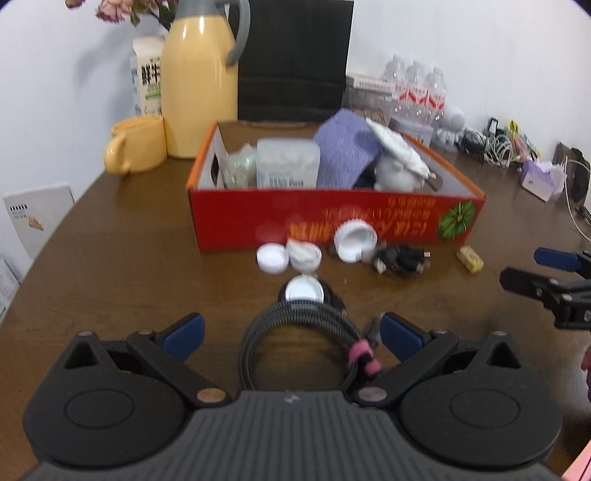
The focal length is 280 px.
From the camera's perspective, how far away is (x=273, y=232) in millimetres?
257

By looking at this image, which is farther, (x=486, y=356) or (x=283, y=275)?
(x=283, y=275)

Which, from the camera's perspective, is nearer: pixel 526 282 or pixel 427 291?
pixel 526 282

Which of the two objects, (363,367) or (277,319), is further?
(277,319)

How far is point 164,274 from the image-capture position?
0.778ft

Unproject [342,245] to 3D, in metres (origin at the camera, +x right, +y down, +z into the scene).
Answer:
(0.047, -0.002, 0.260)

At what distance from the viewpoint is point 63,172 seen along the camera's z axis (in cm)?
63.8

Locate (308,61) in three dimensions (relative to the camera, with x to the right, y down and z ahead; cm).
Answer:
(3.1, -38.3, 47.8)

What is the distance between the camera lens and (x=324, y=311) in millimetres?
199

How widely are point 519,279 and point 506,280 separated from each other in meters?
0.012

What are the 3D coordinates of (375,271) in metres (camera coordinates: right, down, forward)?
(0.080, 0.024, 0.262)

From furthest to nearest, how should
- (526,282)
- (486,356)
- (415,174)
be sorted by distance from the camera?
(415,174)
(526,282)
(486,356)

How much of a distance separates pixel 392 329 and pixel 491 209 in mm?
447

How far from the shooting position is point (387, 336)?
0.407ft

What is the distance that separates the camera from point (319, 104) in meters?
0.538

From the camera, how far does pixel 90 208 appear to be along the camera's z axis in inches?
12.34

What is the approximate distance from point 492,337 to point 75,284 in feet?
1.052

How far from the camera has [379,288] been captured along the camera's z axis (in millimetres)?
246

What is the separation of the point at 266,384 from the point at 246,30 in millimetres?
448

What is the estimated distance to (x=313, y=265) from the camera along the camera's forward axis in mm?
253

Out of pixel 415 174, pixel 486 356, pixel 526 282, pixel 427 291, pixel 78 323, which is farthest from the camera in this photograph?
pixel 415 174

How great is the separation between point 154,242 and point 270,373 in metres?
0.187

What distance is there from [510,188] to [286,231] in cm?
63.6
